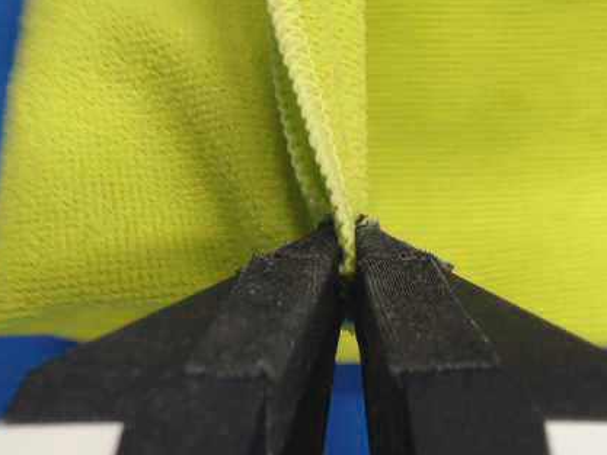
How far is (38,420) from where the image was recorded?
0.302 feet

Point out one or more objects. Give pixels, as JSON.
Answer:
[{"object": "yellow towel", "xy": [532, 95]}]

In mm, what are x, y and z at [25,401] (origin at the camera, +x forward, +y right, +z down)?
(94, -28, 18)

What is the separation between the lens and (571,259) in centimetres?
17.5

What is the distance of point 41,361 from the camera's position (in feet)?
0.32

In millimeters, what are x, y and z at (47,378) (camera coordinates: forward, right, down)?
(96, -26, 16)

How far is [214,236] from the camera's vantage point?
16.9 centimetres

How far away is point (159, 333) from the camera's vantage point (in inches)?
4.19

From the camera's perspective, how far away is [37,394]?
0.09 meters

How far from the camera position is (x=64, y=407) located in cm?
9.3

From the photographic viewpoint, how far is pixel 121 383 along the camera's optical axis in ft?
0.31
